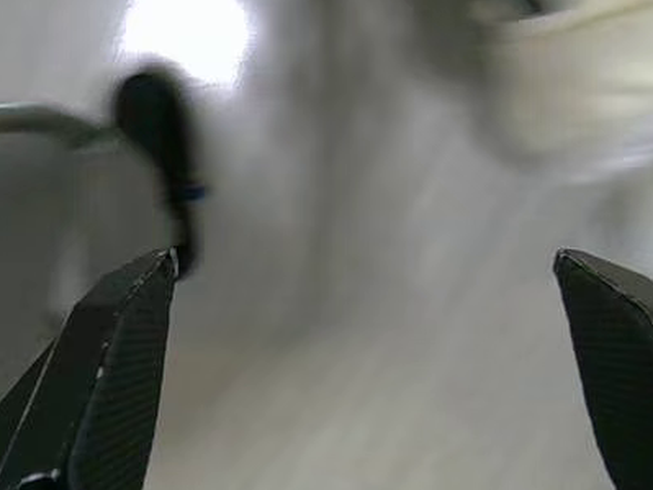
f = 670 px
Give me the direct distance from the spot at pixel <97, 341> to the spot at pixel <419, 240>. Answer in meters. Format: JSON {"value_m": 0.563}
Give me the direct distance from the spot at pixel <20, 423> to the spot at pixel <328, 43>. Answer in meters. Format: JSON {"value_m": 0.533}
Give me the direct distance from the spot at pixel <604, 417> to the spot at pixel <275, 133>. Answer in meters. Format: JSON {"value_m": 0.504}
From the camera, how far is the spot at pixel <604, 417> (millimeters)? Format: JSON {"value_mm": 105}
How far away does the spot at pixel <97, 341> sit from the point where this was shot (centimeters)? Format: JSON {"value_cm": 8.3}
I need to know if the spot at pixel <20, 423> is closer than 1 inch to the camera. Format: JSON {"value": false}
